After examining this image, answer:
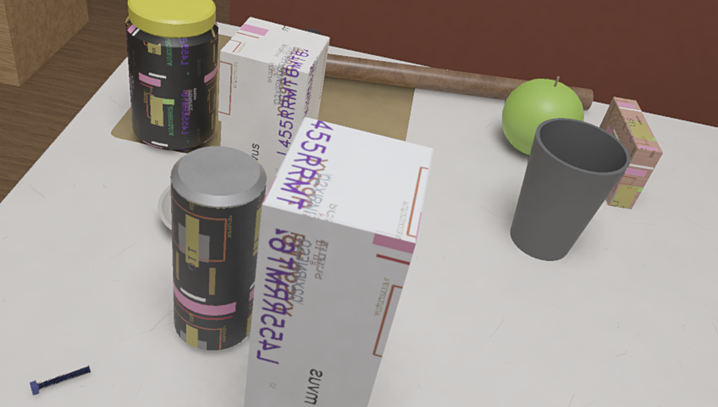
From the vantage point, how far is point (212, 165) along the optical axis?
0.377 metres

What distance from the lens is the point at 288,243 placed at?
10.92 inches

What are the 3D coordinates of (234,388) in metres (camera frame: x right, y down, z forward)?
(-0.079, 0.117, 0.424)

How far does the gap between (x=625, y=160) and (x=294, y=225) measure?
34.1 cm

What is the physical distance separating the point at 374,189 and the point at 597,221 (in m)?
0.397

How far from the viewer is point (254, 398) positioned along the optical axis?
0.352 metres

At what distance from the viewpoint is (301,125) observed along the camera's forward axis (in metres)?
0.312

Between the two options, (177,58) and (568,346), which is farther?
(177,58)

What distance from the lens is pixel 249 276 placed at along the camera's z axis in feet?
1.344

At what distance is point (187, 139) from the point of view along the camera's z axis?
586 mm

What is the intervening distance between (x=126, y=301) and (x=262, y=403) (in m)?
0.160

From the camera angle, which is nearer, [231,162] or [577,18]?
[231,162]

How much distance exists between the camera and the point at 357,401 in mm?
336

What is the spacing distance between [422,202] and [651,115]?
2.006 feet

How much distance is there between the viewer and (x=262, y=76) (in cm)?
49.9

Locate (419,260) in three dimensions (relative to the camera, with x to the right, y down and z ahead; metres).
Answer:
(0.049, 0.046, 0.541)

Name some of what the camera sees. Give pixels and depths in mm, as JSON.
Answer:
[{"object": "box", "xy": [268, 89], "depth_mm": 505}, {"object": "cup", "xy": [564, 186], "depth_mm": 507}, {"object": "can", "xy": [215, 245], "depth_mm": 376}, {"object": "bolt", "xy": [58, 379], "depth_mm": 403}]

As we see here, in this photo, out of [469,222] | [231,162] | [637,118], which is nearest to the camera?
[231,162]
